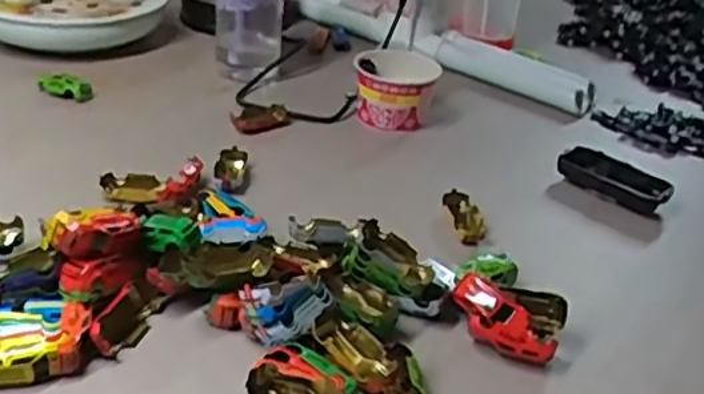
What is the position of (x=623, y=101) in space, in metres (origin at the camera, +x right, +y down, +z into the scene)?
(0.288, -0.101, 0.797)

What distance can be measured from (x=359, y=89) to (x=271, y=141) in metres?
0.129

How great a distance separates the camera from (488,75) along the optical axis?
2.868 ft

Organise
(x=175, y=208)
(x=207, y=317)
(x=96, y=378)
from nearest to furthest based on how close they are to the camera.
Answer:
1. (x=96, y=378)
2. (x=207, y=317)
3. (x=175, y=208)

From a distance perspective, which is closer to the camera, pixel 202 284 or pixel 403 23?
pixel 202 284

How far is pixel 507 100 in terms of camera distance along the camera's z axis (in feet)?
2.749

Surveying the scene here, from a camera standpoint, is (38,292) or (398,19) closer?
(38,292)

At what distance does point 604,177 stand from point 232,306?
358mm

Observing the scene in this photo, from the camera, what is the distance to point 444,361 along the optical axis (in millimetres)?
529

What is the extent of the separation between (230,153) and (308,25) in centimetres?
35.4

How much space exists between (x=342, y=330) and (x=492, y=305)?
0.107 meters

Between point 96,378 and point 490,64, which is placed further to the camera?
point 490,64

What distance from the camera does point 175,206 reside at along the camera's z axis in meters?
0.637

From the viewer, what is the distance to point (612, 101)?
0.812 m

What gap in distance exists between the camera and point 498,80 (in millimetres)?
856

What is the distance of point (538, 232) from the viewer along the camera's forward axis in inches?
27.92

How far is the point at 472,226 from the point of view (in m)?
0.670

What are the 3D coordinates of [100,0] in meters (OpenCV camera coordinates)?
(-0.335, -0.262, 0.999)

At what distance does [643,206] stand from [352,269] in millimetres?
273

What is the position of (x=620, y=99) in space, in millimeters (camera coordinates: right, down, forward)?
(287, -105, 803)

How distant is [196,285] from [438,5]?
565 millimetres

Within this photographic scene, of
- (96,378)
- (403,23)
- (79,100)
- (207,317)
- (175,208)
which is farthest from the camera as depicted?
(403,23)

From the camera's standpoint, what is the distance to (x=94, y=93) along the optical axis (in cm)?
83.4
